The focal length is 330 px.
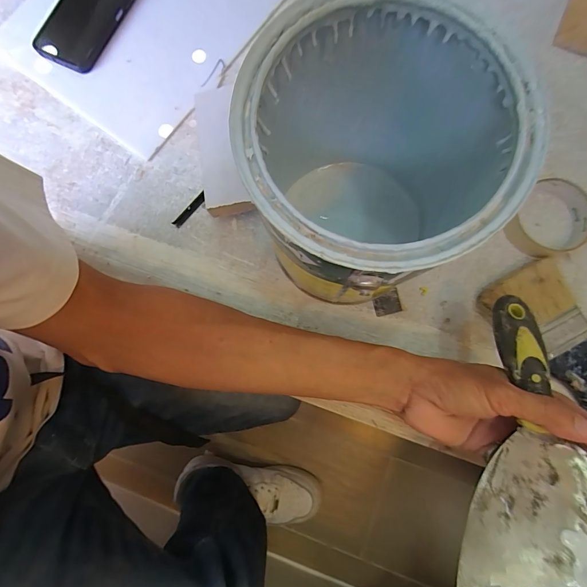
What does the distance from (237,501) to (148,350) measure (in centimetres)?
35.4

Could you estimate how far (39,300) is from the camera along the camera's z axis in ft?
0.695

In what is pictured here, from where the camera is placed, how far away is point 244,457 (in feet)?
2.239

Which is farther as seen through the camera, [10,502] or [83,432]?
[83,432]

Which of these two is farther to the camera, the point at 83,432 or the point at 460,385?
the point at 83,432

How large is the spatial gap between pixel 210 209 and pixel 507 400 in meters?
0.319

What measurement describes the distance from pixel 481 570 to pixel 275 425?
20.18 inches

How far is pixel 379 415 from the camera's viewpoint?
0.304 metres

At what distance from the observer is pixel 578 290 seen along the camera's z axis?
1.162 ft

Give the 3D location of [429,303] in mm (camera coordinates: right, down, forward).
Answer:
(151, 12, 360)

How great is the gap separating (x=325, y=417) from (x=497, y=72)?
0.627 m

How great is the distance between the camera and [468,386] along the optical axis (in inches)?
9.37

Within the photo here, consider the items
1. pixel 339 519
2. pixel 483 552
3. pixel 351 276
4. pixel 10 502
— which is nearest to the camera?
pixel 351 276

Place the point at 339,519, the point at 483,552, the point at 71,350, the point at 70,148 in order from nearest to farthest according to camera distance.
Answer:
the point at 483,552
the point at 71,350
the point at 70,148
the point at 339,519

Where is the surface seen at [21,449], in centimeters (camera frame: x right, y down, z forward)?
(-29.5, 17.0, 35.8)

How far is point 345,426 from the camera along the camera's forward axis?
67.2 centimetres

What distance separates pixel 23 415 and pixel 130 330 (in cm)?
22.9

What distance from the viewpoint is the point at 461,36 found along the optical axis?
0.186 metres

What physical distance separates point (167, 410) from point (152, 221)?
249 mm

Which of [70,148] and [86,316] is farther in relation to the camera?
[70,148]

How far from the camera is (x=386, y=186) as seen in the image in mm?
374

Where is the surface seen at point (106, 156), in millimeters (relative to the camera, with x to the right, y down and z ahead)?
(-229, -168, 406)

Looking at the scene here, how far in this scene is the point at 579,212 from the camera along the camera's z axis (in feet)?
1.205
